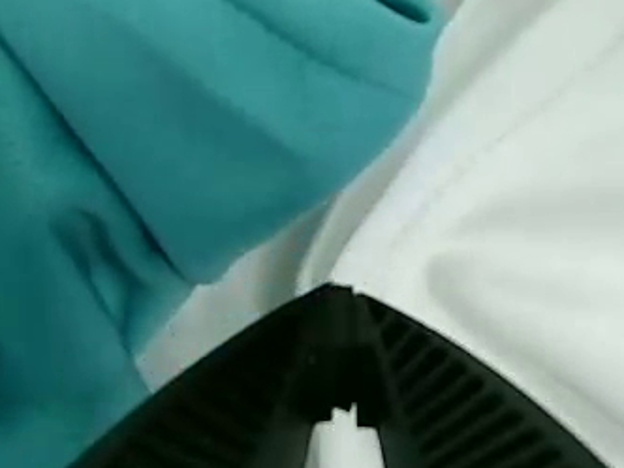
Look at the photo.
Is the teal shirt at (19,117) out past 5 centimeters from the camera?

Yes

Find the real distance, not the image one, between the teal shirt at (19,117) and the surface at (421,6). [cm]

It's about 5.0 centimeters.

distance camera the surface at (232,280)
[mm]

Somewhere near 157 millimeters.

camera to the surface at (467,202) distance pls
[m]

About 0.143 meters.

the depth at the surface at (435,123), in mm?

Approximately 135 millimeters.

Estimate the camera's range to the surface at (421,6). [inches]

Around 3.9 inches.

